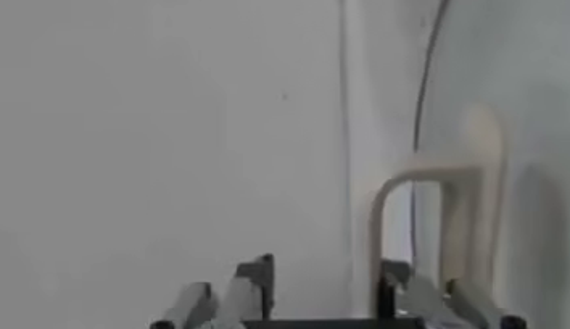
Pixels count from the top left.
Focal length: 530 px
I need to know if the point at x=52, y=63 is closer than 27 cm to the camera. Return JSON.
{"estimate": false}
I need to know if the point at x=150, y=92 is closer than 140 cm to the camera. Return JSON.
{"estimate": true}
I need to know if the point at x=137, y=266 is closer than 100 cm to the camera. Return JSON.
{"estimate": true}
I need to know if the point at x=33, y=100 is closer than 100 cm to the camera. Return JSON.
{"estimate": true}
